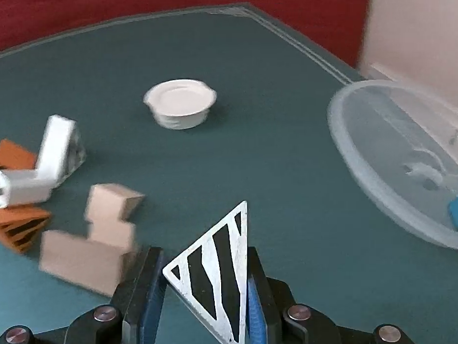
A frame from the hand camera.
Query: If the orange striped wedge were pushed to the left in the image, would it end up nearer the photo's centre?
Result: no
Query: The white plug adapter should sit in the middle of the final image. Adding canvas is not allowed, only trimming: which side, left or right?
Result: right
